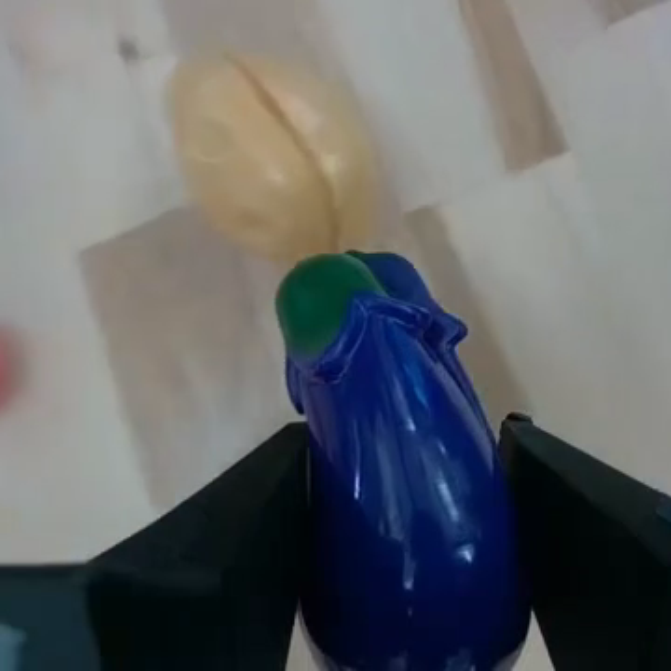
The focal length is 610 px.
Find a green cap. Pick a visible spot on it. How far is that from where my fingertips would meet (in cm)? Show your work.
Where the fingertips would meet: pixel (401, 447), depth ≈ 11.0 cm
Green cap: pixel (328, 278), depth ≈ 9.9 cm
Ahead = object depth - fingertip depth = 9.9 - 11.0 = -1.1 cm
Right of the fingertips ≈ -1.3 cm
Down from the fingertips ≈ -2.9 cm
Total distance = √(ahead² + right² + down²) = √((-1.1)² + (-1.3)² + (-2.9)²) = 3.4 cm
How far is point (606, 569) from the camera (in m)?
0.069
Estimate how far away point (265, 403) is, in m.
0.157
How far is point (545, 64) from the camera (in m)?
0.150
